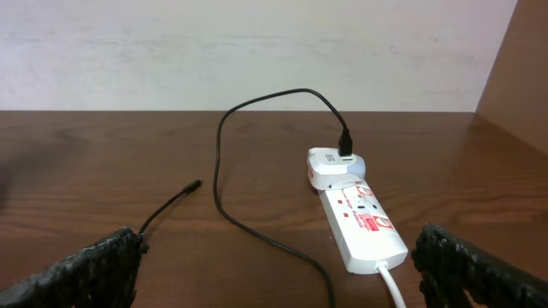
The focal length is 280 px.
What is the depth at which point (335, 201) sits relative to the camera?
328 millimetres

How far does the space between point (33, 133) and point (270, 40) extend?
48.7 centimetres

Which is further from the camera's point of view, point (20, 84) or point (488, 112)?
point (488, 112)

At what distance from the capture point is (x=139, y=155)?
45.7cm

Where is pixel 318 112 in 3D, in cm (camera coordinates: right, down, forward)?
(10.4, -8.8, 60.8)

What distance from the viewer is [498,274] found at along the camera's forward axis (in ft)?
0.209

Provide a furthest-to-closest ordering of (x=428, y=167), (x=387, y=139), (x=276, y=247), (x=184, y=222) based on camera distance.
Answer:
(x=387, y=139)
(x=428, y=167)
(x=184, y=222)
(x=276, y=247)

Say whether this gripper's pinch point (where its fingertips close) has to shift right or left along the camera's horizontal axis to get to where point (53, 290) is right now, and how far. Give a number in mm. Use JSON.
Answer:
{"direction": "left", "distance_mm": 47}

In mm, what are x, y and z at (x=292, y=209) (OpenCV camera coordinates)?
(27, 71, 349)

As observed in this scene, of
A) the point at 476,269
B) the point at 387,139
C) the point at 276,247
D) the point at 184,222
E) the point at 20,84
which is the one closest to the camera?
the point at 476,269

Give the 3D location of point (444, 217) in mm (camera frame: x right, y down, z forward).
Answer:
(214, 80, 339)

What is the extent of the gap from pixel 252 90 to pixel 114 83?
0.279m

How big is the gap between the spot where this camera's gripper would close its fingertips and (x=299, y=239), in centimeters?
22.4

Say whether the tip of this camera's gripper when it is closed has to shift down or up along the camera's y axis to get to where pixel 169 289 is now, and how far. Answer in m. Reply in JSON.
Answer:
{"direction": "down", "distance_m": 0.094}

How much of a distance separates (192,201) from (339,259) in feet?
0.640

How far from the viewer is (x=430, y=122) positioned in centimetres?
57.1

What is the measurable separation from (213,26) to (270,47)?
0.368 feet

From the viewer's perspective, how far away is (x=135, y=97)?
57.6cm

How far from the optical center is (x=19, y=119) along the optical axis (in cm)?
57.8

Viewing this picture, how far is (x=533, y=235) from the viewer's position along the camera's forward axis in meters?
0.314

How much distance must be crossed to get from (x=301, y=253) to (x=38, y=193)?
0.365 metres

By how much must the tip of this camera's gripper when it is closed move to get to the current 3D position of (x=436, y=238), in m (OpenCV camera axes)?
(0.051, -0.008, -0.010)

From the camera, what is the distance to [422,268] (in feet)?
0.305

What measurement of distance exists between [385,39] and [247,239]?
1.555ft

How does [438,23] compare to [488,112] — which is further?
[488,112]

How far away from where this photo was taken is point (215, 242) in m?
0.306
